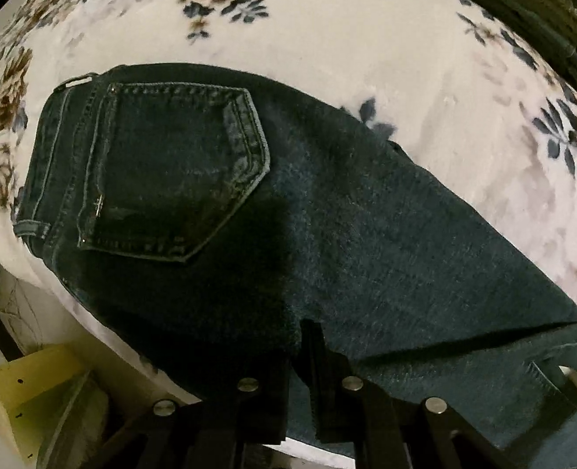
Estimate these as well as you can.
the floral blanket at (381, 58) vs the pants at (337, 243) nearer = The pants
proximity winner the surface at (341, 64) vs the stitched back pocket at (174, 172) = The stitched back pocket at (174, 172)
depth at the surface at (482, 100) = 17.0 cm
